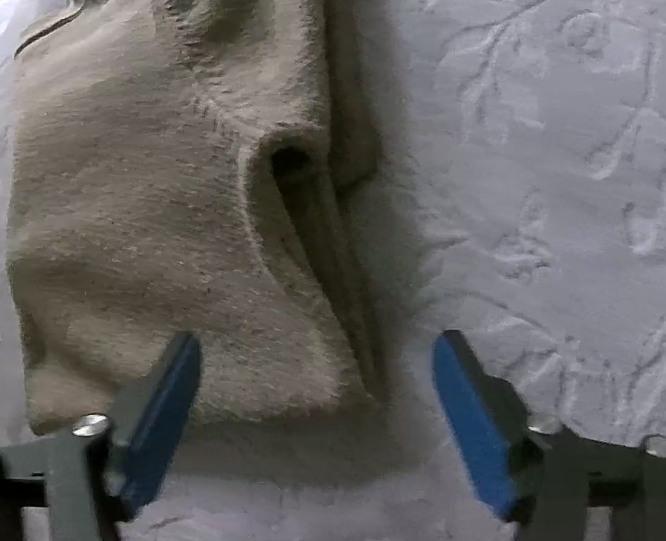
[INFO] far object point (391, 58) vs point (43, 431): point (43, 431)
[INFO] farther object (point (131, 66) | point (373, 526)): point (131, 66)
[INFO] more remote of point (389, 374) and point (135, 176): point (135, 176)
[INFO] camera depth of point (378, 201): 16.1 centimetres
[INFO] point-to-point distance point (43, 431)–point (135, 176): 16.7 centimetres
